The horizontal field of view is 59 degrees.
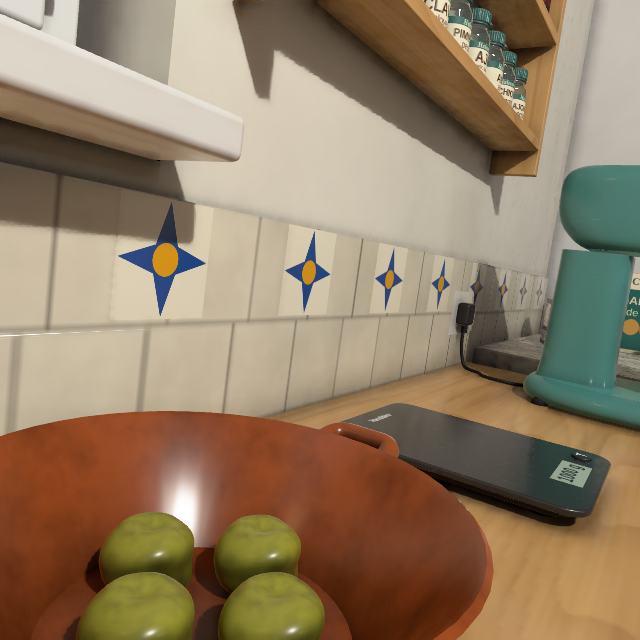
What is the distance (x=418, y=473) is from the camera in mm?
284

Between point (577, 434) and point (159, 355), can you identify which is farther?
point (577, 434)

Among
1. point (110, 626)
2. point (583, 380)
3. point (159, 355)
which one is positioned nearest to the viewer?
point (110, 626)

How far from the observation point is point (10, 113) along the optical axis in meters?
0.30

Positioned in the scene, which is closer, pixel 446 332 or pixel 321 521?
pixel 321 521

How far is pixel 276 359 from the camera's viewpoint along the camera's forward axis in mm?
569

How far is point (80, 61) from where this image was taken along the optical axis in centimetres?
26.7

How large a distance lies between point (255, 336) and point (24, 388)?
22.3cm

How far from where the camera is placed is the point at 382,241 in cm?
73.9

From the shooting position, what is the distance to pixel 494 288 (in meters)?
1.20

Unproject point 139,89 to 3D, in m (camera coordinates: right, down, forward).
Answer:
(-0.095, -0.121, 0.297)

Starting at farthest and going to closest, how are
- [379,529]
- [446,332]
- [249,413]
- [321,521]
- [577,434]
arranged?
[446,332] > [577,434] > [249,413] > [321,521] > [379,529]

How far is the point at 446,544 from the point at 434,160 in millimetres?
693

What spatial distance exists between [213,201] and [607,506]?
1.322ft

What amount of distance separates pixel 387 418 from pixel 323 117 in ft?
1.02

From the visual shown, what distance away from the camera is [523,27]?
3.052ft

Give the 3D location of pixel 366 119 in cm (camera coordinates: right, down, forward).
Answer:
(5.4, -23.1, 65.2)

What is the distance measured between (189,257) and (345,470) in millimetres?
221

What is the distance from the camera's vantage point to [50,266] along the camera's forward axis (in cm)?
34.9

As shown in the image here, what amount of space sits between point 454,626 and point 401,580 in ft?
0.28

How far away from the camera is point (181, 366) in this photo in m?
0.46

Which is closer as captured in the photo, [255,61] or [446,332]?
[255,61]

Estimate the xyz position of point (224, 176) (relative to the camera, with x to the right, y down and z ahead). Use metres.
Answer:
(-0.080, -0.120, 0.474)
